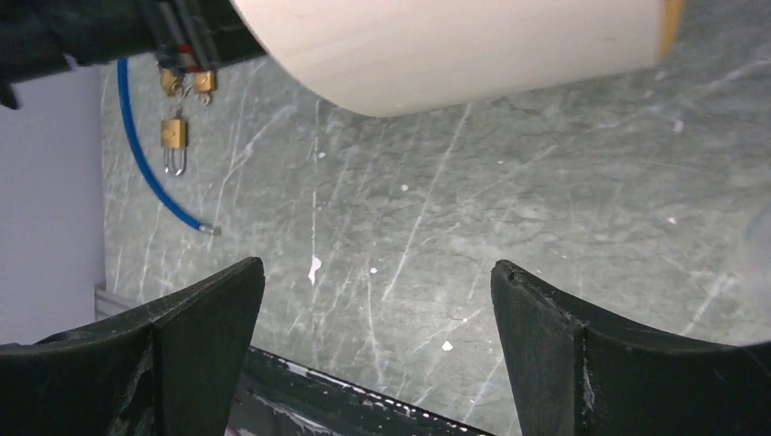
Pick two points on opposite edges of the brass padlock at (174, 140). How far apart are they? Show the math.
Actual size ≈ 8.7 cm
Opposite edges: (174, 117), (174, 175)
Apparent size = 175 − 117 = 58 px
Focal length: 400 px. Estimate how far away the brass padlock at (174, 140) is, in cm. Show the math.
Distance from the camera = focal length × actual size / apparent size = 400 × 8.7 / 58 = 60.0 cm
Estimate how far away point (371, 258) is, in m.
0.420
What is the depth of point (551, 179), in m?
0.325
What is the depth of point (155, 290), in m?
0.642
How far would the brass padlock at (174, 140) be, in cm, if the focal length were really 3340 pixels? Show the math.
Distance from the camera = focal length × actual size / apparent size = 3340 × 8.7 / 58 = 501.0 cm
